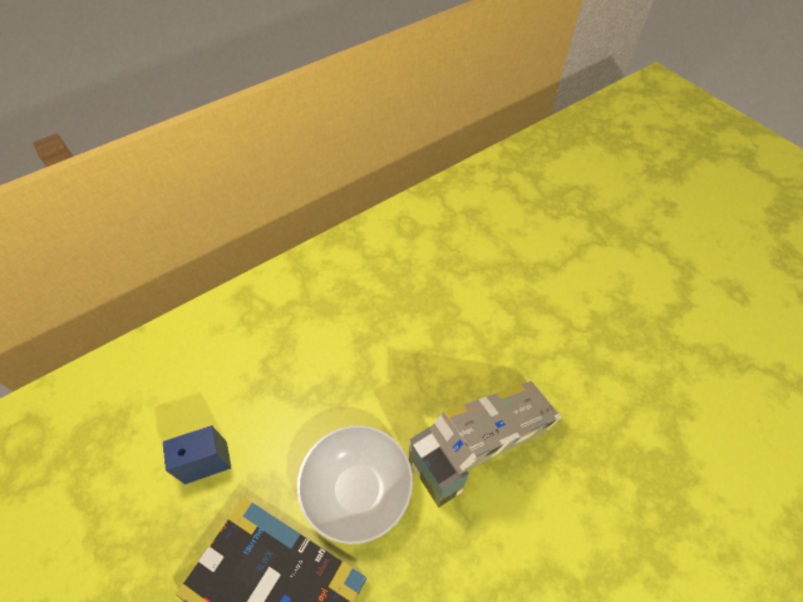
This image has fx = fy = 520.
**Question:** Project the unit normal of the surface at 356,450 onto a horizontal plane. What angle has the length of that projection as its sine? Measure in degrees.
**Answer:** 35

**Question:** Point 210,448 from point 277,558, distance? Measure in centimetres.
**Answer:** 17.0

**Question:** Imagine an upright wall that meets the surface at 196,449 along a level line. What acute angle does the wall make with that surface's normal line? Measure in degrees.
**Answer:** 0

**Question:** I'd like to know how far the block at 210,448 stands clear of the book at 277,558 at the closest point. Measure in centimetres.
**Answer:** 5.5

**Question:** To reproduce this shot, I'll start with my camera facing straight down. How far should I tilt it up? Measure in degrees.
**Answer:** 33

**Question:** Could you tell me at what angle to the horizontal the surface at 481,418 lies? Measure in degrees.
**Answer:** 33

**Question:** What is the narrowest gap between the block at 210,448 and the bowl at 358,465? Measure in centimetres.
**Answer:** 11.0

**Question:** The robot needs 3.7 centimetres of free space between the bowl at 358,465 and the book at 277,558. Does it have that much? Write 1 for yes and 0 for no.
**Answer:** 0

